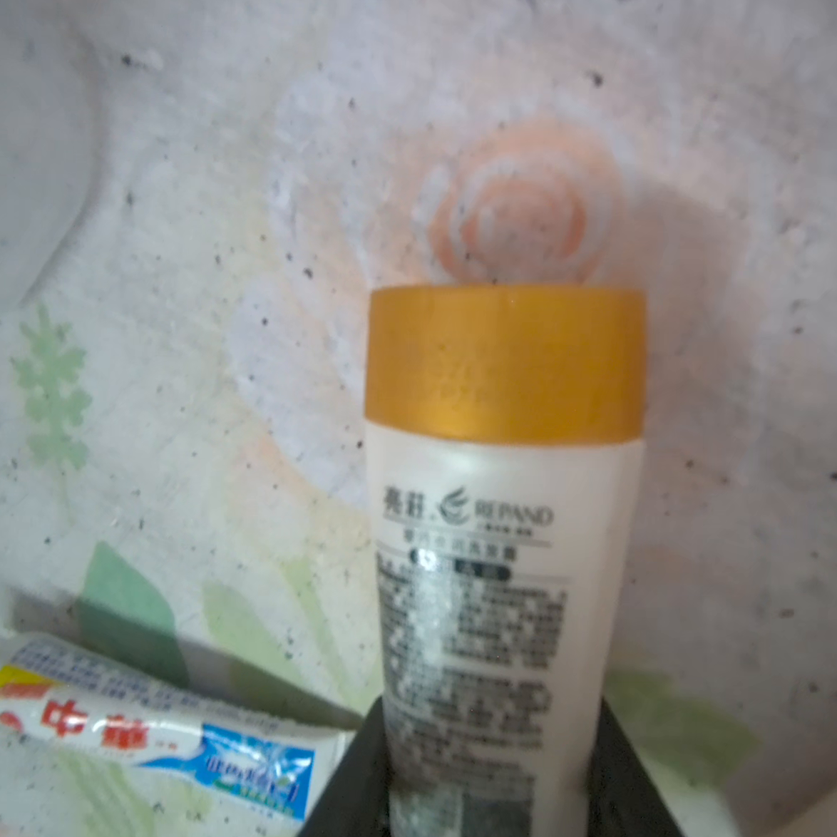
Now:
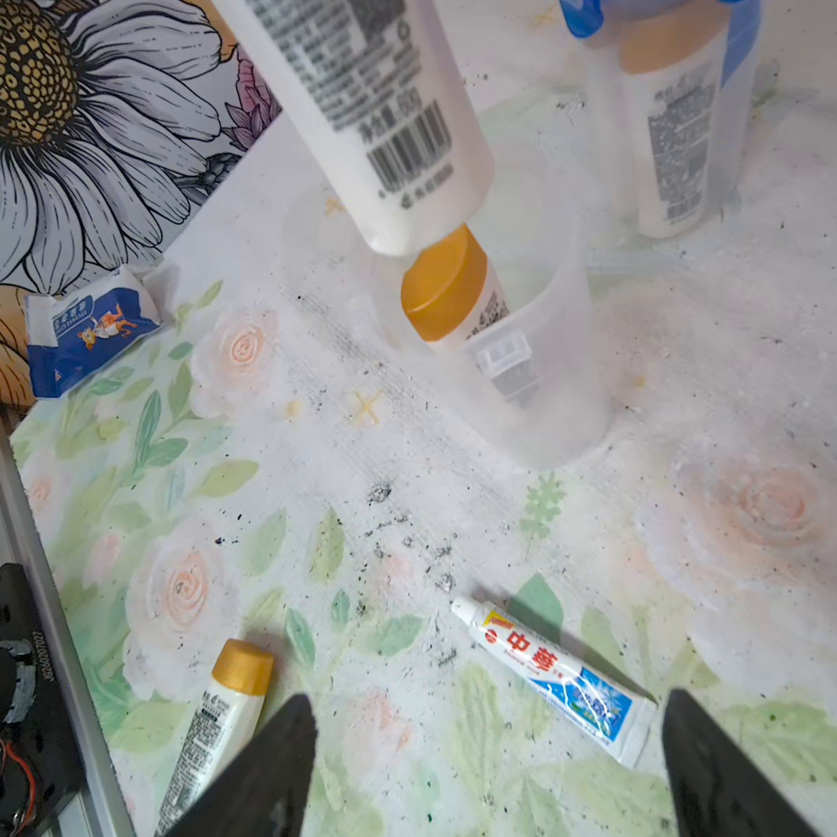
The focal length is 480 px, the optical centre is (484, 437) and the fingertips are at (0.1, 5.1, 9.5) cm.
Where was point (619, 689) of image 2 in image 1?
[285, 737]
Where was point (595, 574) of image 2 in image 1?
[198, 515]
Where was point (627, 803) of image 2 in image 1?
out of view
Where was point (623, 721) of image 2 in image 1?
[308, 788]
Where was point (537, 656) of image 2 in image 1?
[109, 732]
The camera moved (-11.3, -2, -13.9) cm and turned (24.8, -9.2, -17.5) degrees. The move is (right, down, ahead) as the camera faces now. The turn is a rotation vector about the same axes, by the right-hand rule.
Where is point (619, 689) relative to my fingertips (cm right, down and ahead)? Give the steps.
Match in image 1: (285, 737)
Lens distortion: small
Corrected for the turn = (285, 737) rotated by (-24.8, 9.2, 17.5) degrees = (158, 997)
Shift in x = 158 - 619 = -461 px
Pixels from centre = 158 - 484 = -326 px
Depth = (focal length × move right - pixels from centre × move ahead) / shift = (480 × (-11.3) - (-326) × (-13.9)) / (-461) = (-5424 - 4531.4) / (-461) = -9955.4 / (-461) = 21.6 cm
Right of the camera ≈ 6.1 cm
Down from the camera ≈ 10.5 cm
Offset = (right, down, depth) - fingertips = (6.1, 10.5, 21.6) - (0.1, 5.1, 9.5) = (6.0, 5.4, 12.1) cm
Would closing now pinch that exact spot? no
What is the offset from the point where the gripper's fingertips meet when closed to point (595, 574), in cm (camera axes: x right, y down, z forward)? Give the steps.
Match in image 1: (198, 515)
Lens distortion: small
Corrected for the turn = (198, 515) rotated by (-24.8, 9.2, 17.5) degrees = (222, 648)
Shift in x = 222 - 595 = -373 px
Pixels from centre = 222 - 484 = -262 px
Depth = (focal length × move right - pixels from centre × move ahead) / shift = (480 × (-11.3) - (-262) × (-13.9)) / (-373) = (-5424 - 3641.8) / (-373) = -9065.8 / (-373) = 24.3 cm
Right of the camera ≈ 5.6 cm
Down from the camera ≈ 6.4 cm
Offset = (right, down, depth) - fingertips = (5.6, 6.4, 24.3) - (0.1, 5.1, 9.5) = (5.5, 1.3, 14.8) cm
Would closing now pinch that exact spot? no
